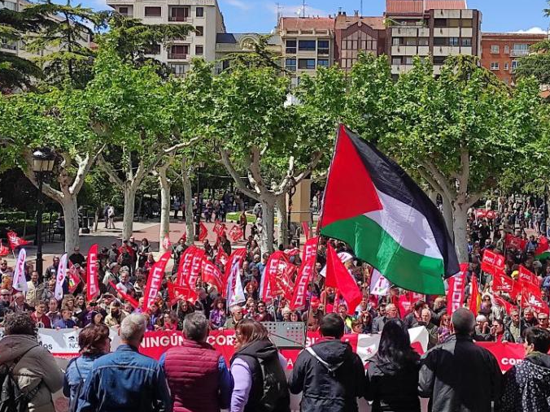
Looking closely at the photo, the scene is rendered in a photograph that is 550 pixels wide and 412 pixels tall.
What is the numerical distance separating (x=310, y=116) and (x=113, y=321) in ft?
56.3

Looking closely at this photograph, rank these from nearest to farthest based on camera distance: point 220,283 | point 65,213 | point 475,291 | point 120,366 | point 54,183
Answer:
point 120,366
point 475,291
point 220,283
point 65,213
point 54,183

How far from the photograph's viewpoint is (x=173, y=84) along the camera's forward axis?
35.4 m

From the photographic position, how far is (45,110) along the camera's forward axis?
3087 centimetres

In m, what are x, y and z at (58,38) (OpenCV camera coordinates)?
(-11.57, -8.96, 45.20)

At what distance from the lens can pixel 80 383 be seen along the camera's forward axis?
6013mm

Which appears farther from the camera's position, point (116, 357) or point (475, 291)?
point (475, 291)

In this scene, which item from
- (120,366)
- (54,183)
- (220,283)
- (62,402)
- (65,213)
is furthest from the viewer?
(54,183)

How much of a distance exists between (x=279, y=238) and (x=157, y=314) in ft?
82.0

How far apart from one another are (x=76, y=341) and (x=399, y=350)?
6291 millimetres

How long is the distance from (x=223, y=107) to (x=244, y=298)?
588 inches

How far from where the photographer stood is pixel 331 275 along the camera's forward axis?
13.7 meters

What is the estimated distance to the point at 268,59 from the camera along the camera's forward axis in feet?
173

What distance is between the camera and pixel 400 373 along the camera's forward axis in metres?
6.17

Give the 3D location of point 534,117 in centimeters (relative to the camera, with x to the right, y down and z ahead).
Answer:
(969, -332, 3110)

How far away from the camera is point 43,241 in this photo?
40582 mm

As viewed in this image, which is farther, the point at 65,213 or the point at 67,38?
the point at 67,38

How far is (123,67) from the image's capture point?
101 feet

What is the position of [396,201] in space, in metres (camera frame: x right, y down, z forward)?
(1.02, -0.03, 7.06)

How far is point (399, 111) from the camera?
98.4 feet

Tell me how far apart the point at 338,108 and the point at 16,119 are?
11224 mm

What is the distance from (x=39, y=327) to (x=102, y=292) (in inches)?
271

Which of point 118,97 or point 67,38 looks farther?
point 67,38
